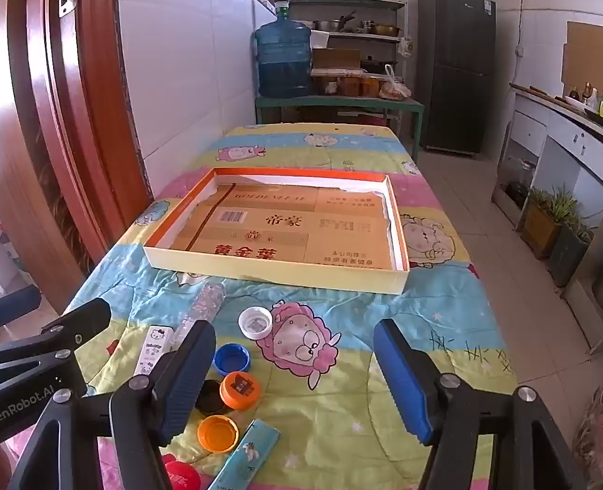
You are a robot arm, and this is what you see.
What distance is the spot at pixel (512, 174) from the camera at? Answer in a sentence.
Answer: It's about 131.9 centimeters away.
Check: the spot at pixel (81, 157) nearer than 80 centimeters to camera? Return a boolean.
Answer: true
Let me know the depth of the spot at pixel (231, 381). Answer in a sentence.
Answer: It's roughly 19.3 centimeters from the lens.
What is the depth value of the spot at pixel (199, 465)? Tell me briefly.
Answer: 15.3 centimeters, roughly.
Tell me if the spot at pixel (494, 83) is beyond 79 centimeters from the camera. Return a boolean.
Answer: true
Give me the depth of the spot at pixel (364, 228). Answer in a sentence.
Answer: It's 37.1 centimeters away.
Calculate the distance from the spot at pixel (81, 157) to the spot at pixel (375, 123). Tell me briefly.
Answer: Roughly 191.1 centimeters in a straight line.
